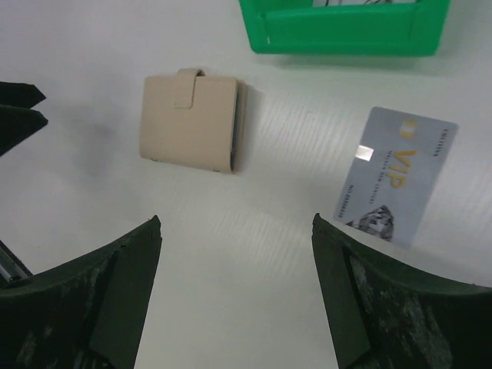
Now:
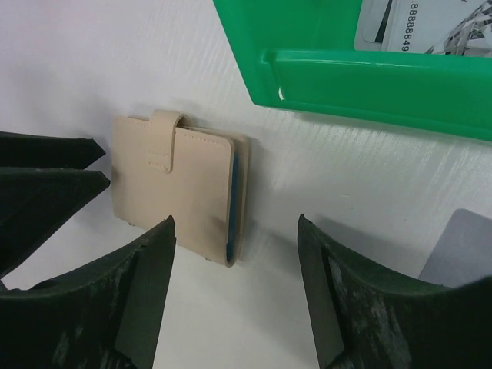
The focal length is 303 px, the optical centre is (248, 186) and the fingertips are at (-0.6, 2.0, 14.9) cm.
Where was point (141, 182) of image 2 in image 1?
[166, 121]
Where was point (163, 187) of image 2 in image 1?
[184, 121]
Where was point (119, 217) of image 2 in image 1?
[143, 156]
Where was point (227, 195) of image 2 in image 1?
[232, 116]
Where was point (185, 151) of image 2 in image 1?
[203, 91]
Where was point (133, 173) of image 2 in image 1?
[159, 116]
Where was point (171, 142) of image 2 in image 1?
[193, 87]
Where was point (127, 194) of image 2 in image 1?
[152, 135]
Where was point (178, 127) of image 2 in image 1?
[198, 76]
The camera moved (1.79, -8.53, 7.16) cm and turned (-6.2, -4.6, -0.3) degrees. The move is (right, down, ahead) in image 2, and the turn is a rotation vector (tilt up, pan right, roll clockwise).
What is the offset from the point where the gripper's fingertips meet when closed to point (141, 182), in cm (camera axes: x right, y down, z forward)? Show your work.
Match in image 1: (166, 121)
Lens distortion: small
Corrected for the turn = (166, 121) rotated by (6.2, 4.6, 0.3) degrees = (190, 87)
Disparity in y = 87 − 182 = -95 px
Pixels from centre = 87 − 186 = -99 px
Depth = (focal length × move down − pixels from centre × move ahead) / disparity = (303 × (-8.53) − (-99) × 7.16) / (-95) = (-2584.59 − (-708.84)) / (-95) = -1875.75 / (-95) = 19.7 cm
Right of the camera = (x − centre x) × depth / focal length = (141 − 248) × 19.7 / 303 = -7.0 cm
Down from the camera = (y − centre y) × depth / focal length = (182 − 186) × 19.7 / 303 = -0.3 cm
Offset = (right, down, depth) − fingertips = (-7.0, -0.3, 19.7) − (-0.6, 2.0, 14.9) = (-6.4, -2.3, 4.8) cm
Between the fingers? no
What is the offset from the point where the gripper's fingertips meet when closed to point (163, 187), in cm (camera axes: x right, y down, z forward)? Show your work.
Match in image 1: (184, 121)
Lens distortion: small
Corrected for the turn = (184, 121) rotated by (6.2, 4.6, 0.3) degrees = (208, 87)
Disparity in y = 87 − 187 = -100 px
Pixels from centre = 87 − 186 = -99 px
Depth = (focal length × move down − pixels from centre × move ahead) / disparity = (303 × (-8.53) − (-99) × 7.16) / (-100) = (-2584.59 − (-708.84)) / (-100) = -1875.75 / (-100) = 18.8 cm
Right of the camera = (x − centre x) × depth / focal length = (163 − 248) × 18.8 / 303 = -5.3 cm
Down from the camera = (y − centre y) × depth / focal length = (187 − 186) × 18.8 / 303 = 0.1 cm
Offset = (right, down, depth) − fingertips = (-5.3, 0.1, 18.8) − (-0.6, 2.0, 14.9) = (-4.7, -1.9, 3.9) cm
Between the fingers? no
